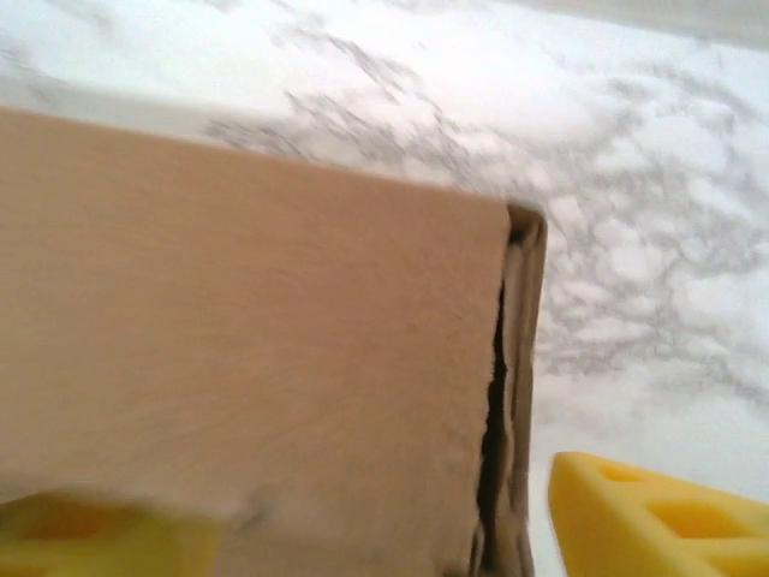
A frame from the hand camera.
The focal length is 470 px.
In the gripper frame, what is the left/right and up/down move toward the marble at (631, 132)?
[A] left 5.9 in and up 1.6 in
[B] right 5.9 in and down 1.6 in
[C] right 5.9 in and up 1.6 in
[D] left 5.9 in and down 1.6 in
[C] right 5.9 in and up 1.6 in
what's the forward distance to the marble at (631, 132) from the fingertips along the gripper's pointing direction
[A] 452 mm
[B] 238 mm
[B] 238 mm
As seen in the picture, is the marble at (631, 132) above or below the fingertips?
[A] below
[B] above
[B] above
